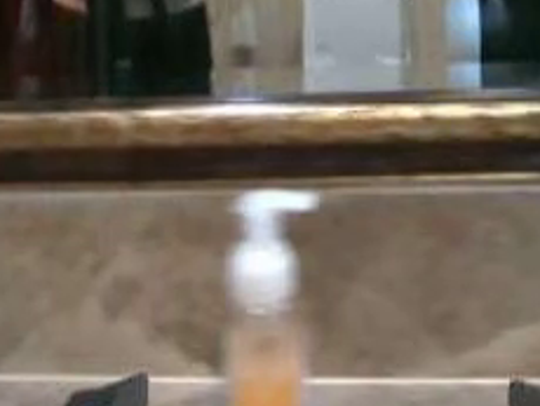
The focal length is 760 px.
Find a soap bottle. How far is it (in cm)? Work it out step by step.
Pixel: (268, 339)
Endpoints: (228, 337), (305, 338)
Span in the image = √((305 - 228)² + (338 - 337)²) = 77 px
True span ≈ 4.4 cm
Distance = focal length × true span / span in the image = 760 × 4.4 / 77 = 43.4 cm
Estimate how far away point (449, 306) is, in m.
0.508
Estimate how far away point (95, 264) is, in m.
0.528
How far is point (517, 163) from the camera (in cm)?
48.8
